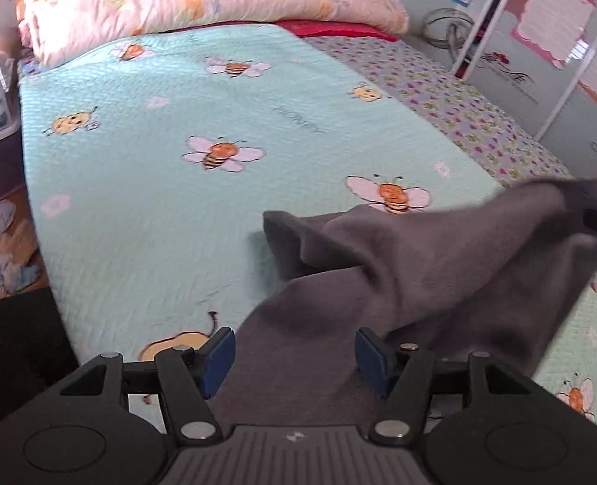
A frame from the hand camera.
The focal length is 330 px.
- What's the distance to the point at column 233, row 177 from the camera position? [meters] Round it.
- Around 0.54 m
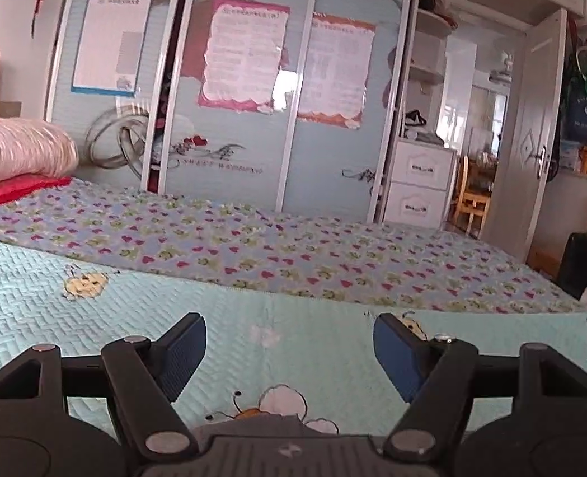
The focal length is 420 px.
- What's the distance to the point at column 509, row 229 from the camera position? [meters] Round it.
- Around 2.61 m
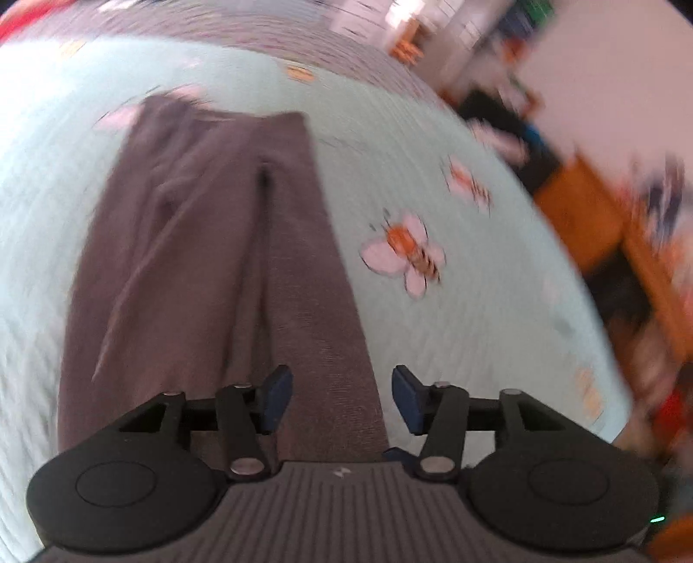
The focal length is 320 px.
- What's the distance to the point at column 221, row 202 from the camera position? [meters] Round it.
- Around 0.24 m
